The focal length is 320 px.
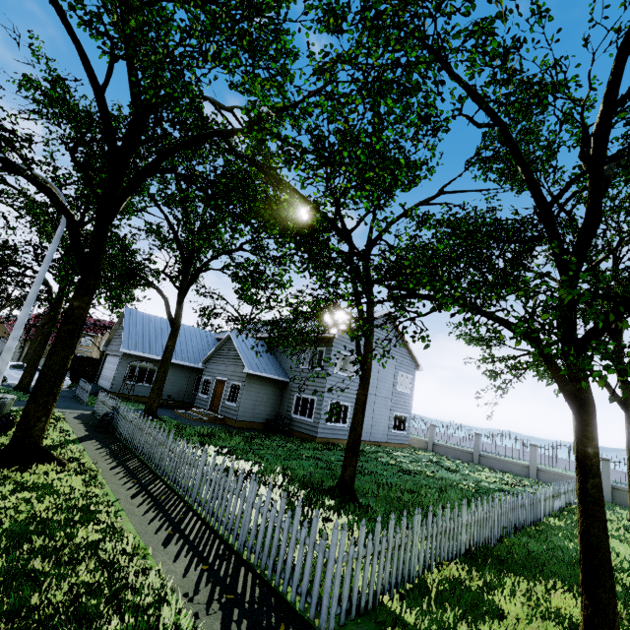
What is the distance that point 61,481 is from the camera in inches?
260

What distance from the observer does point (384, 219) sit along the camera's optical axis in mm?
6156

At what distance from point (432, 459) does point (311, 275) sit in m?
18.0

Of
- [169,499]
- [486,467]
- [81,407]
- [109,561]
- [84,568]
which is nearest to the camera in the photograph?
[84,568]

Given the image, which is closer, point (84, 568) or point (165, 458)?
point (84, 568)

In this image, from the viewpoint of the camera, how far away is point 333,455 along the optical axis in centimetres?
1496

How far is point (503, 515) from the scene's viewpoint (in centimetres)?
824

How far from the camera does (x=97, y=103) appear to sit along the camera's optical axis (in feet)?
29.1

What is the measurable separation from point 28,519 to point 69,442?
5.47 m

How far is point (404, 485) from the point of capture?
11219 mm

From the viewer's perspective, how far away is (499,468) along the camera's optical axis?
2088 centimetres

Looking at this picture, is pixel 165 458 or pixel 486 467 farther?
pixel 486 467

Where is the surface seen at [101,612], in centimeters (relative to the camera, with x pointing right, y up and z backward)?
(-225, -314, -332)

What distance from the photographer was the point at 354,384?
20.2 metres

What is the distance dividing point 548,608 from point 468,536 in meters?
1.88

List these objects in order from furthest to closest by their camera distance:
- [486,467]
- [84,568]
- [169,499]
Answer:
1. [486,467]
2. [169,499]
3. [84,568]

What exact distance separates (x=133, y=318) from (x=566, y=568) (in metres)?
26.8

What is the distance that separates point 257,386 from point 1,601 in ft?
54.3

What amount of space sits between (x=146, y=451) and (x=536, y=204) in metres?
11.5

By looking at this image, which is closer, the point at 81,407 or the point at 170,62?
the point at 170,62

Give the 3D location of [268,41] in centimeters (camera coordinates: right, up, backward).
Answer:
(-126, 735, -848)

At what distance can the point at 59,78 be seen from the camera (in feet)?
34.1

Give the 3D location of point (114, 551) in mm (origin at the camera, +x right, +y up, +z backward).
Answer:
(-2882, -3406, -4531)
